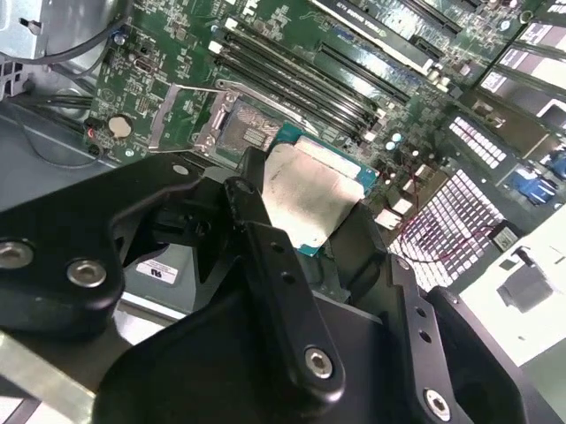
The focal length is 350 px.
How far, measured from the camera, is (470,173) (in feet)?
0.94

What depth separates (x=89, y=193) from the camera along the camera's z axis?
0.265ft

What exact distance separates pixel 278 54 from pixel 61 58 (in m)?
0.16

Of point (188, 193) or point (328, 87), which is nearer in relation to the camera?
point (188, 193)

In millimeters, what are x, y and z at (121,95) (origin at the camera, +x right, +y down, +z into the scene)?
(-143, -102, 311)

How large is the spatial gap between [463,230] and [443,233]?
0.072ft

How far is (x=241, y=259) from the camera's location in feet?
0.29

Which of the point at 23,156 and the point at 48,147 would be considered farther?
the point at 48,147

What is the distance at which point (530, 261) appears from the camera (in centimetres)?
20.4

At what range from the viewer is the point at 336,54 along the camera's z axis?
0.28 meters

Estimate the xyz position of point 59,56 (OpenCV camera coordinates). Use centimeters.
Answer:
(-15.1, -10.4, 23.5)

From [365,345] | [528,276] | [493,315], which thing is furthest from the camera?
[493,315]

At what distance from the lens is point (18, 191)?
259 millimetres

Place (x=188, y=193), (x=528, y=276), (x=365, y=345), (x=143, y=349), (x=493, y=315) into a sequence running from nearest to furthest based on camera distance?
(x=143, y=349) → (x=365, y=345) → (x=188, y=193) → (x=528, y=276) → (x=493, y=315)

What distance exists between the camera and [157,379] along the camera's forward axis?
0.184 feet

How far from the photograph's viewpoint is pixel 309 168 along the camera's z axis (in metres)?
0.14

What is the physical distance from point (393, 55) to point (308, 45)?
0.09 metres

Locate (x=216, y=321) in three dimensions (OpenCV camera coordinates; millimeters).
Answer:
(-13, 23, 72)

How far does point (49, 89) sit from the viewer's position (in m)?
0.33

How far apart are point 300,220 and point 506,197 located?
0.552ft

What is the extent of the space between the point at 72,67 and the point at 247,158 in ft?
0.89

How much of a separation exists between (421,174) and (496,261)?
13.5cm

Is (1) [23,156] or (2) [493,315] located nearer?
(1) [23,156]
